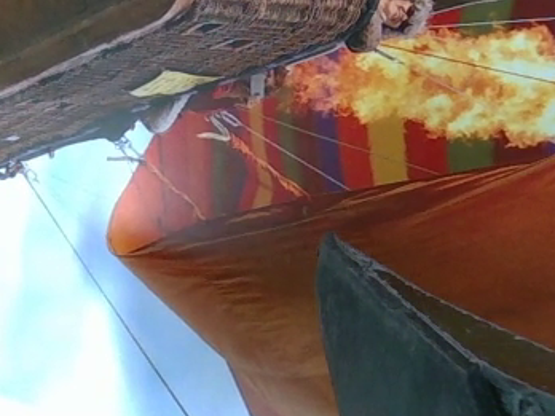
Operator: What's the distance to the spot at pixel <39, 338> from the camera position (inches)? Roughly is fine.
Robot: Approximately 7 inches
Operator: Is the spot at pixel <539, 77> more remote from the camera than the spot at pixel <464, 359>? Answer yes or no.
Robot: Yes
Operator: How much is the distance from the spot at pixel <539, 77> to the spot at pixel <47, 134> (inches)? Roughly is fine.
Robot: Approximately 4 inches
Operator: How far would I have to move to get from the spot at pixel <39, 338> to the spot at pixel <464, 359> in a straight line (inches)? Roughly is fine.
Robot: Approximately 5 inches
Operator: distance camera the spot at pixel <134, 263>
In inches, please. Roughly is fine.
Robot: Approximately 7 inches
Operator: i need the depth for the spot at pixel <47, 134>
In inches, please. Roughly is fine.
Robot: Approximately 6 inches
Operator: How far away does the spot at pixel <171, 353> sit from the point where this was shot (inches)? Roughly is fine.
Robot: Approximately 7 inches
